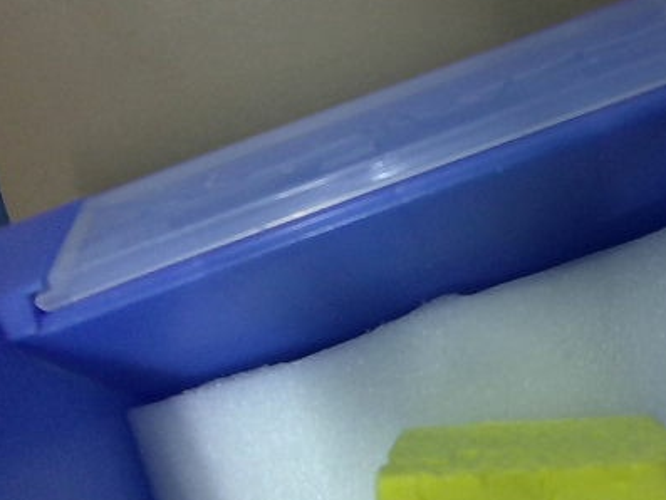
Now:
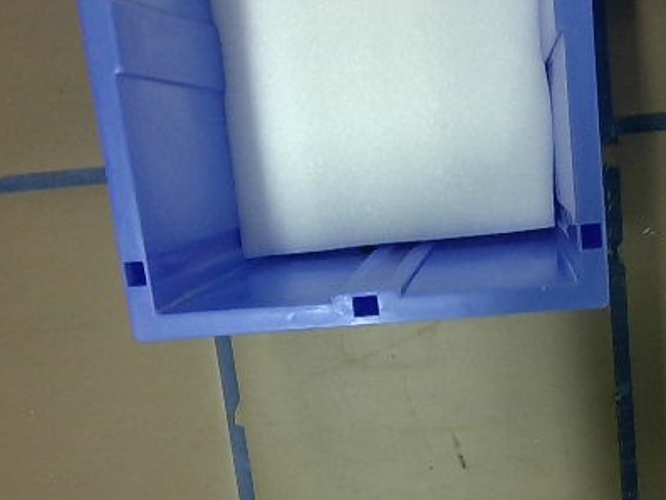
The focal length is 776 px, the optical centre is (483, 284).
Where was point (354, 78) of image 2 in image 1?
out of view
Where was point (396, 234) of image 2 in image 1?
out of view
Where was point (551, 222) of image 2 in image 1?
out of view
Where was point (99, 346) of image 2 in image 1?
out of view
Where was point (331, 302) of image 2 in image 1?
out of view
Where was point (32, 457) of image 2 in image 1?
out of view
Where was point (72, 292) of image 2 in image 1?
out of view
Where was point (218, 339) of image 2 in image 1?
out of view
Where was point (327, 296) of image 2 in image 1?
out of view
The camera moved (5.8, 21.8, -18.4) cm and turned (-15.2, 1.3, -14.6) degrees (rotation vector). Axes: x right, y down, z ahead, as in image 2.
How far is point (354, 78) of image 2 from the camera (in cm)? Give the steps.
In image 1: out of view, so can't triangulate
Depth by eye ≈ 39.7 cm
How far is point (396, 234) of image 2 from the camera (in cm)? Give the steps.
In image 1: out of view, so can't triangulate
Depth by eye ≈ 41.1 cm
